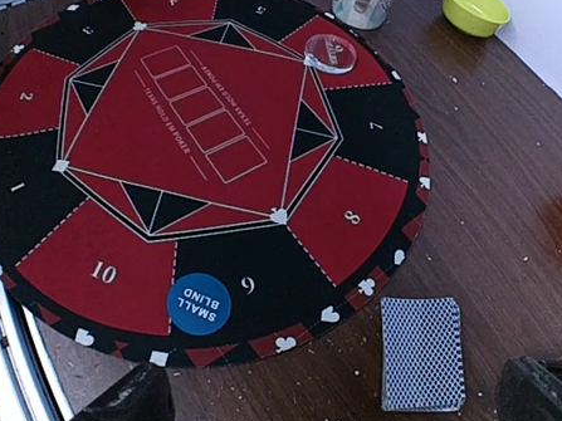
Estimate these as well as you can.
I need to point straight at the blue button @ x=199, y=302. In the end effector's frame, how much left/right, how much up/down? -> 9.7 cm to the left, then 12.4 cm down
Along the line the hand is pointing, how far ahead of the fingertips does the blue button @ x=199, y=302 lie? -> Approx. 16.5 cm
